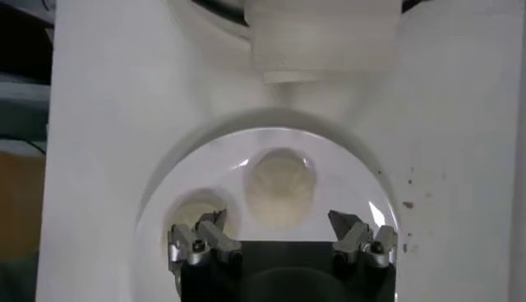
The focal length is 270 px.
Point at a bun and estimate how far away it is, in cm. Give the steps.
Pixel: (281, 185)
Edges: (254, 216), (306, 163)
Size in the image = √((306 - 254)² + (216 - 163)²) = 74 px
Actual size ≈ 8.7 cm
Distance = focal length × actual size / size in the image = 270 × 8.7 / 74 = 31.7 cm
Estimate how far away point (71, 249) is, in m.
0.304
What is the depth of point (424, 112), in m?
0.342
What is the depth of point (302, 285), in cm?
12.6
